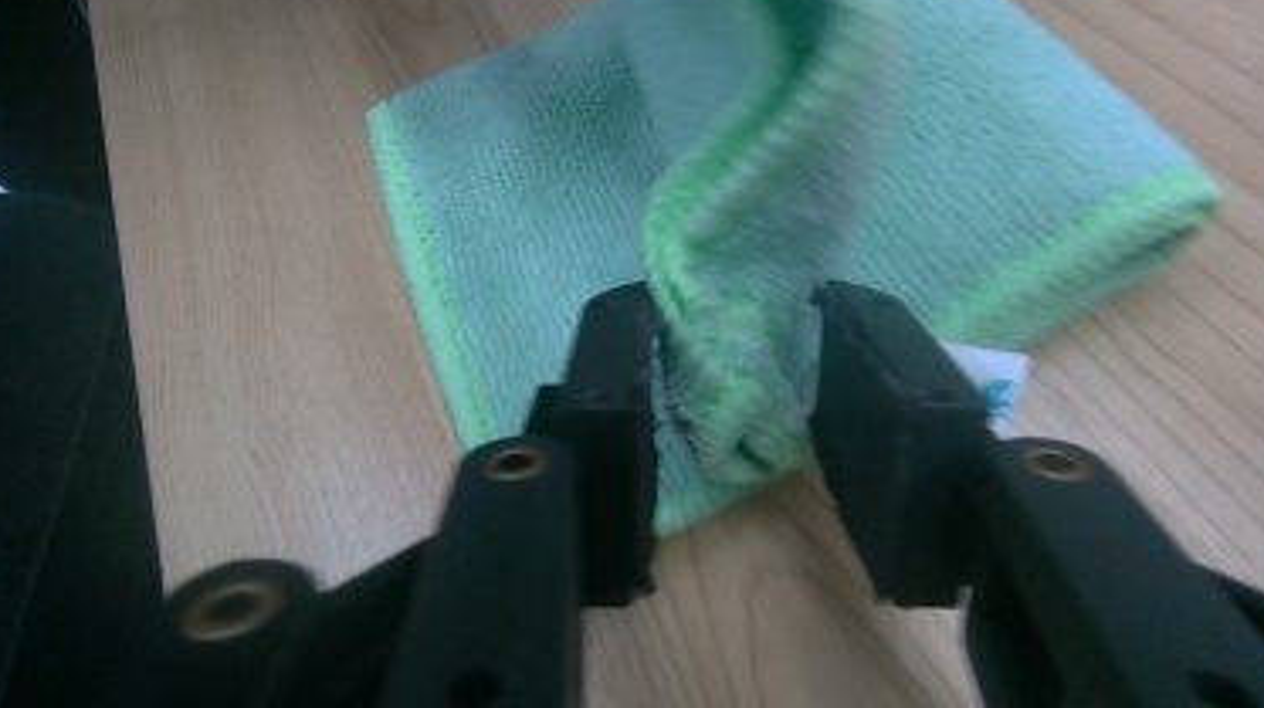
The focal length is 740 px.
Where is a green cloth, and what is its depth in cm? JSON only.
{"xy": [808, 116], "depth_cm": 9.4}
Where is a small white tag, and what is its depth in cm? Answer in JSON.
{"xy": [994, 367], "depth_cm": 10.8}
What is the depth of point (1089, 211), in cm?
12.6
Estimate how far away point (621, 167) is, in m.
0.16
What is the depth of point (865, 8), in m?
0.09
